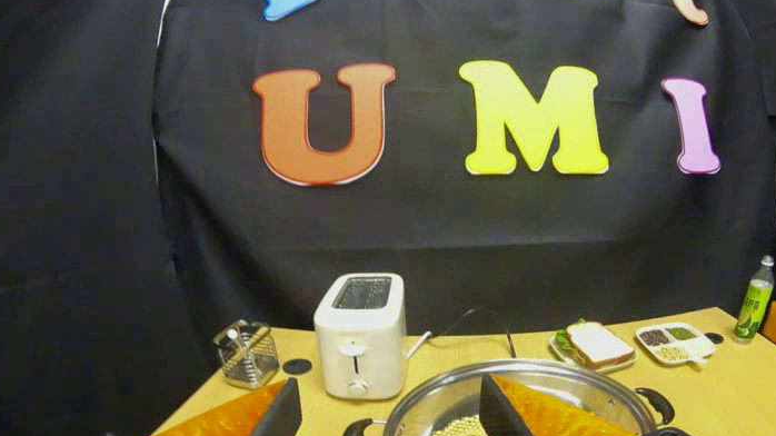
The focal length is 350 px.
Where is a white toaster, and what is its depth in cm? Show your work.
Position in the image: (359, 335)
Endpoints: (317, 337), (406, 337)
Apparent size = 406 - 317 = 89 px
Actual size: about 12.0 cm
Distance from the camera = focal length * actual size / apparent size = 350 * 12.0 / 89 = 47.2 cm
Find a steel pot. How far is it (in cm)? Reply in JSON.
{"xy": [425, 410], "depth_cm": 31.7}
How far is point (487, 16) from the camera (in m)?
0.67
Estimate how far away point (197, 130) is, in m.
0.68
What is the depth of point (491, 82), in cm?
70.2
